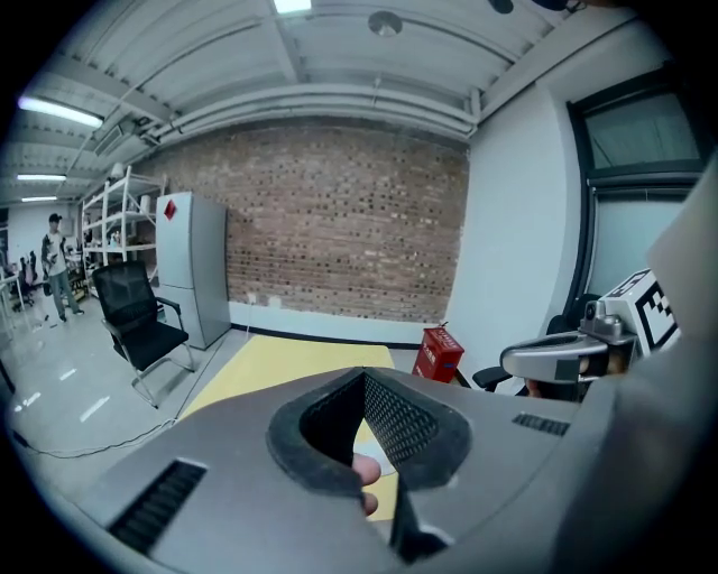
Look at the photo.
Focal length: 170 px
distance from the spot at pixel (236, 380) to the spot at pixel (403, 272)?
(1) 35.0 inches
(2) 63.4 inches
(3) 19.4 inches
(2)

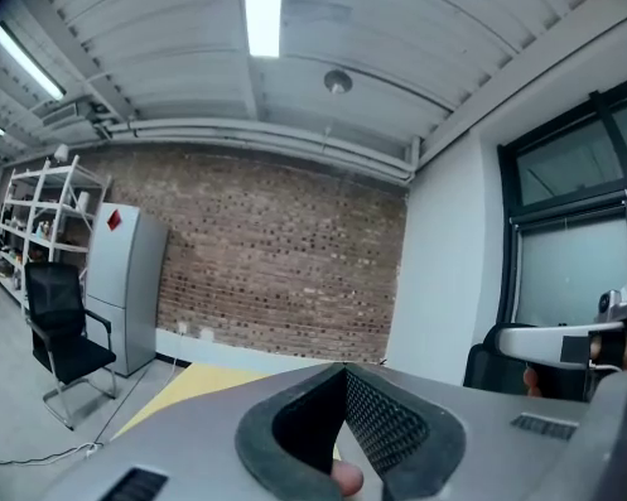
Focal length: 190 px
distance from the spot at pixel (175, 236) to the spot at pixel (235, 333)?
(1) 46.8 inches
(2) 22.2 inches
(1)

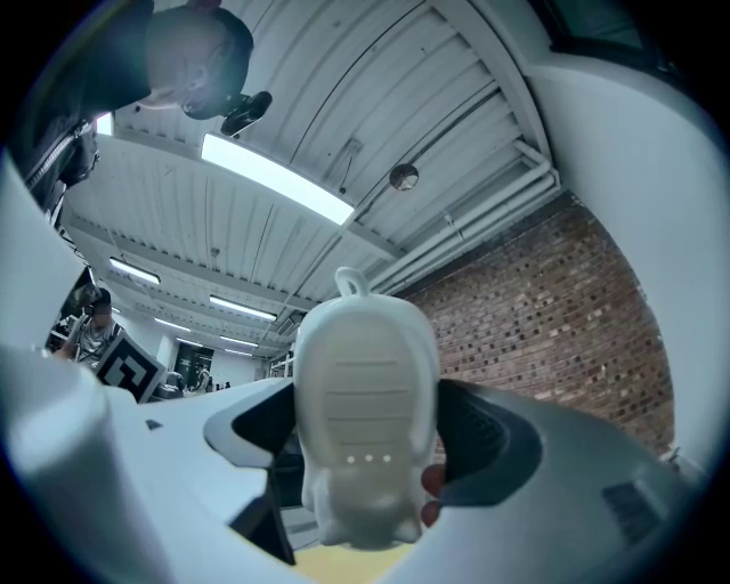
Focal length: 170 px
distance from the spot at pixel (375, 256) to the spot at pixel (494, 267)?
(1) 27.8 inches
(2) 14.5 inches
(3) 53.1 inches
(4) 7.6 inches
(3)

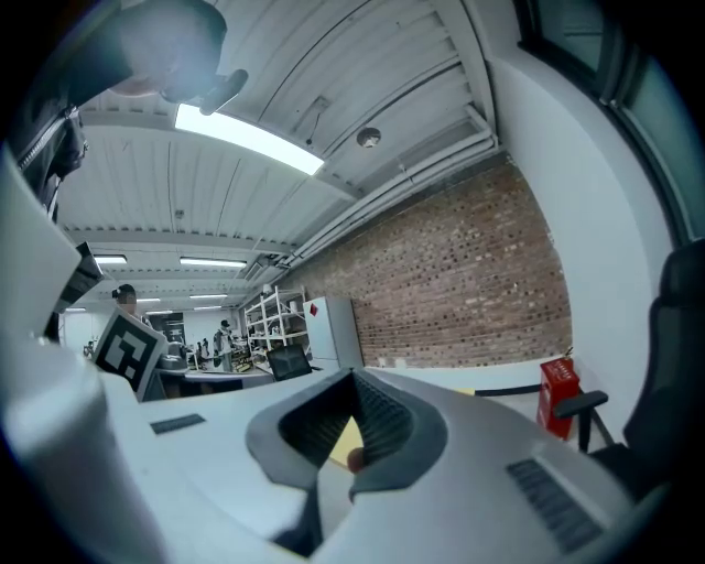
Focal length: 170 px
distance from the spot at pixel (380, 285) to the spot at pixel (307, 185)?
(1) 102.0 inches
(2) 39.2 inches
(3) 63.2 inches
(3)

